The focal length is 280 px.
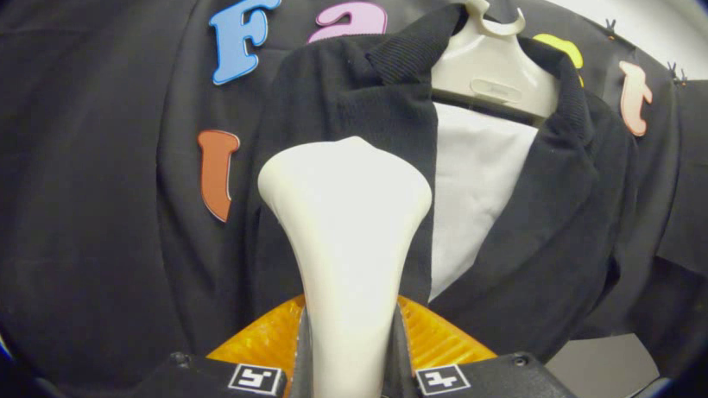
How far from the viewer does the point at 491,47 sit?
185 mm

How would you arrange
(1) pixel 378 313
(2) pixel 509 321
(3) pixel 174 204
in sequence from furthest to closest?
(3) pixel 174 204
(2) pixel 509 321
(1) pixel 378 313

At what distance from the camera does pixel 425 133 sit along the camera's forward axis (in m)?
0.190

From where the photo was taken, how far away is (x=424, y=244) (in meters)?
0.192

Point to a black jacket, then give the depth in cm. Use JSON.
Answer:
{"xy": [547, 216], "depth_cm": 17.5}

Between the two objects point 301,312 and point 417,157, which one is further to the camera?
point 417,157

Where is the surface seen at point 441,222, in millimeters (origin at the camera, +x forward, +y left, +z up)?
(200, -65, -20)

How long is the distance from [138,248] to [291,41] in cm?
84.7

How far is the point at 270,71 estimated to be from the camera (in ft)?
2.119

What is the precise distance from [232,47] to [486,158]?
764 mm

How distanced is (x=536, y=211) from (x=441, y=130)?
0.103 metres

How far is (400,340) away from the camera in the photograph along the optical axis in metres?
0.094

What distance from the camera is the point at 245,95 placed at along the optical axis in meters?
0.673

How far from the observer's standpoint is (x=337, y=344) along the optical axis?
4.09 inches

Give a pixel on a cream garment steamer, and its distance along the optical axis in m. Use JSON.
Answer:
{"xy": [346, 250], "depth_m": 0.127}

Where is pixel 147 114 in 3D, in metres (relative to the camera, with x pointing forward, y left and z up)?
(0.579, 0.581, 0.261)

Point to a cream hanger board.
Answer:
(494,73)

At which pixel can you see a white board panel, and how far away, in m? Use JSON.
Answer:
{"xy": [474, 190], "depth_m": 0.193}

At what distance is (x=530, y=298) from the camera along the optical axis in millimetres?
173

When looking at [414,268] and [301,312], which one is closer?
[301,312]

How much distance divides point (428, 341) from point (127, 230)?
898mm
